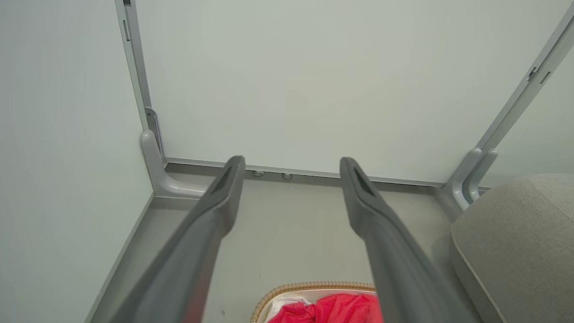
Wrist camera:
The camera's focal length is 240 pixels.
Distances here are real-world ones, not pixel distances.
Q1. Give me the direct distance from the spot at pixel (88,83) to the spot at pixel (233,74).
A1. Around 29.3 centimetres.

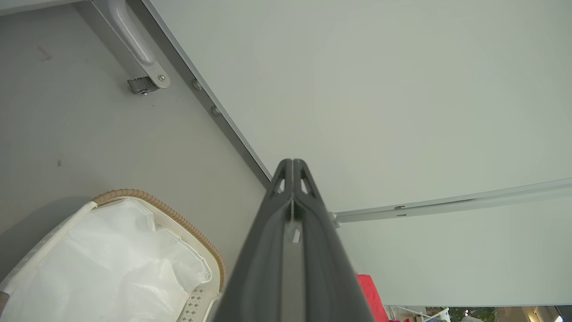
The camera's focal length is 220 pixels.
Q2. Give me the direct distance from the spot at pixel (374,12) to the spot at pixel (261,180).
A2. Around 67.3 centimetres.

